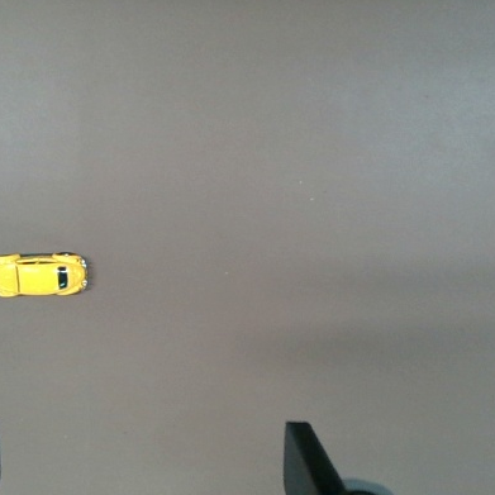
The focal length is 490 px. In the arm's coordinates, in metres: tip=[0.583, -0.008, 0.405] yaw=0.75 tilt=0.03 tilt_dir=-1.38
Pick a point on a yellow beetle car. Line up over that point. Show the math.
Yellow beetle car: pixel (57, 274)
Going straight down, the gripper lands at: (169, 257)
Error right in the picture ~ -0.122 m
Error up in the picture ~ -0.014 m
Picture right, in the arm's axes = (cos(yaw), sin(yaw)) = (cos(0.75), sin(0.75)) = (0.732, 0.682)
Picture up, in the arm's axes = (-sin(yaw), cos(yaw)) = (-0.682, 0.732)
Move = error right * picture right + error up * picture up = -0.122 * (0.732, 0.682) + (-0.014) * (-0.682, 0.732) = (-0.080, -0.093) m
New position = tip + move = (0.583, -0.008) + (-0.080, -0.093) = (0.503, -0.101) m
Length of the move = sqrt((-0.080)**2 + (-0.093)**2) = 0.123 m
Lined up before the move (within 0.02 m)? 0.123 >= 0.02, so no
